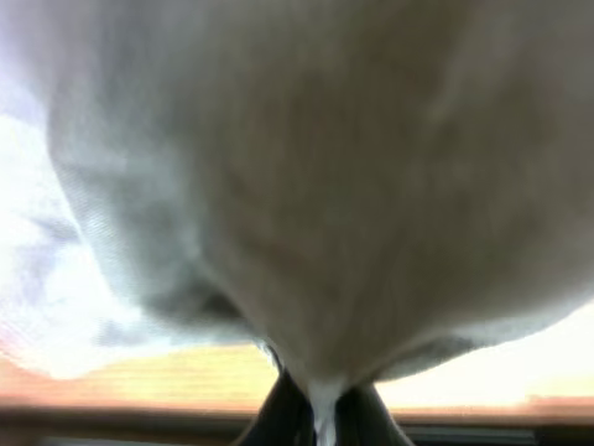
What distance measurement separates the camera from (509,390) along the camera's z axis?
14.5 centimetres

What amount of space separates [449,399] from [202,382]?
0.11 meters

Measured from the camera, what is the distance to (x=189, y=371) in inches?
7.56

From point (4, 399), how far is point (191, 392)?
0.17 metres

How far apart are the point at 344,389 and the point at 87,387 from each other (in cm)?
21.9

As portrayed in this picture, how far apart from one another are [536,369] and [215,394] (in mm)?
144

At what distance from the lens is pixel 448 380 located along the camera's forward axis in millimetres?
151

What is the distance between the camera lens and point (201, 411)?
218mm

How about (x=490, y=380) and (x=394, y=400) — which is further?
(x=394, y=400)

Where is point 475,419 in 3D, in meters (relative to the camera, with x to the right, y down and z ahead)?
(0.072, 0.079, 0.157)

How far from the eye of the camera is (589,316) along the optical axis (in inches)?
4.41

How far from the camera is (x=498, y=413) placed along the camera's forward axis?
6.06 inches

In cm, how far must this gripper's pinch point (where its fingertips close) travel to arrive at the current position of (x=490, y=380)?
8.5

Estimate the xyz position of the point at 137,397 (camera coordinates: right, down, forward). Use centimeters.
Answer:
(-8.7, 9.6, 22.7)

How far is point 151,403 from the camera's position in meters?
0.23

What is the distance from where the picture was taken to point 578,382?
132mm

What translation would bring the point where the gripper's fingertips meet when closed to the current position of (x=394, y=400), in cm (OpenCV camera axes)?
(3.6, 4.2, 7.5)

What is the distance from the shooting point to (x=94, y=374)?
223 millimetres

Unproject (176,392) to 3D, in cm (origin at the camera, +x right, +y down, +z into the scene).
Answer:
(-6.1, 8.7, 21.0)

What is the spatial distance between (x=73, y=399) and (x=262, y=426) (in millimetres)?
248

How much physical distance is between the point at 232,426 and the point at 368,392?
17.6 cm
